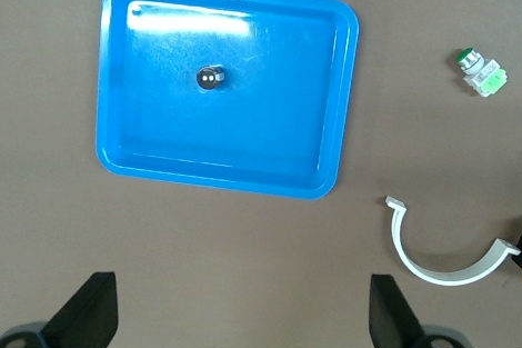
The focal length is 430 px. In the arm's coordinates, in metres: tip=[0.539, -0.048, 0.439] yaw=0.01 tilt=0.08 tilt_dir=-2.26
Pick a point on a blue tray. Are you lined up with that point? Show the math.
Blue tray: pixel (262, 131)
Spot straight below the gripper: (279, 133)
Error right in the image: about -0.023 m
Error up in the image: about 0.002 m
Image right, in the arm's axes = (cos(yaw), sin(yaw)) = (cos(0.01), sin(0.01)) = (1.000, 0.010)
Image up, in the arm's axes = (-sin(yaw), cos(yaw)) = (-0.010, 1.000)
Move = error right * image right + error up * image up = -0.023 * (1.000, 0.010) + 0.002 * (-0.010, 1.000) = (-0.023, 0.002) m
New position = tip + move = (0.539, -0.048) + (-0.023, 0.002) = (0.516, -0.046) m
Distance to move = sqrt((-0.023)^2 + 0.002^2) = 0.023 m
Lined up (within 0.02 m)? 0.023 >= 0.02, so no
